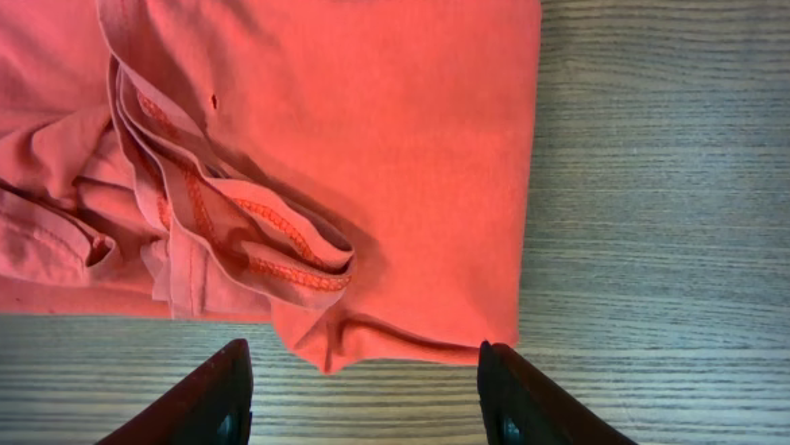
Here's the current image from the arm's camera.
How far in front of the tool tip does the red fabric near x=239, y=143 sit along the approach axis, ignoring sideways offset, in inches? about 3.9 in
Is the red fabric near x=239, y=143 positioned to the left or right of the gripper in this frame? left
